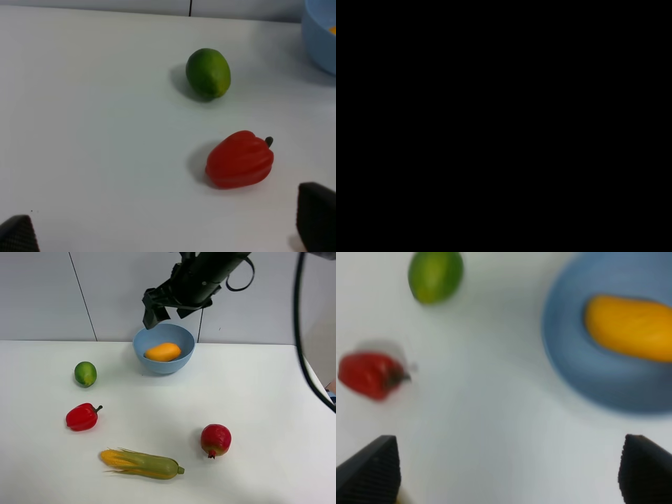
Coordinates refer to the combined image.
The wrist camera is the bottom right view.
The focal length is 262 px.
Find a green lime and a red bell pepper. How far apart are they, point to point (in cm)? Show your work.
Green lime: pixel (434, 275), depth ≈ 32.0 cm
Red bell pepper: pixel (372, 376), depth ≈ 29.9 cm
Difference in the image plane ≈ 13.8 cm
Depth difference = 32.0 - 29.9 = 2.1 cm
Straight-line distance = √(difference in the image plane² + depth difference²) = √(13.8² + 2.1²) = 14.0 cm
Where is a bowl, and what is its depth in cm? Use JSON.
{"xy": [572, 352], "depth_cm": 31.3}
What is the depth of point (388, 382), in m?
0.31
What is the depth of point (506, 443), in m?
0.31
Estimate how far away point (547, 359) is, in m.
0.33
